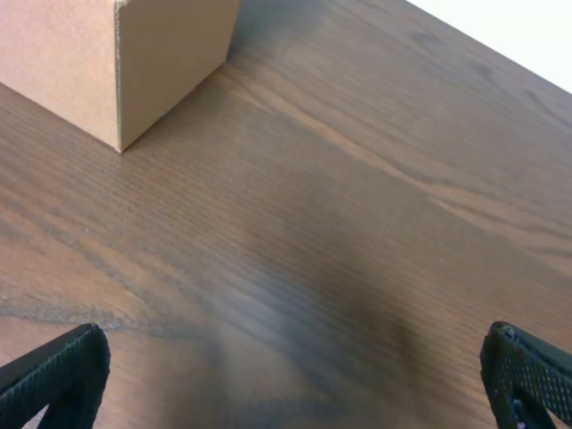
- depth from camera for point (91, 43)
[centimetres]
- Approx. 18.5 cm.
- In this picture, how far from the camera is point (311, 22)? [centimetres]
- Approx. 40.6 cm.
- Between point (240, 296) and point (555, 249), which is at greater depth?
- Point (555, 249).
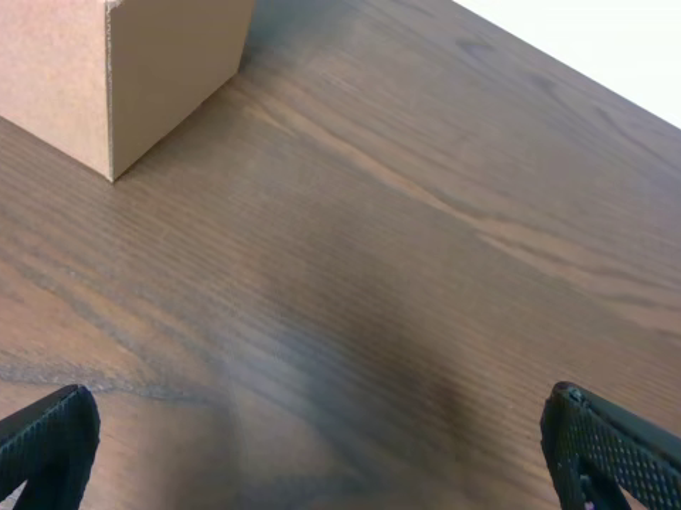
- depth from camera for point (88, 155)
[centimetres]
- Approx. 22.7 cm.
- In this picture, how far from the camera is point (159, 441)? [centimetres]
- Approx. 18.0 cm.
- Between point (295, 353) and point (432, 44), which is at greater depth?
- Point (432, 44).
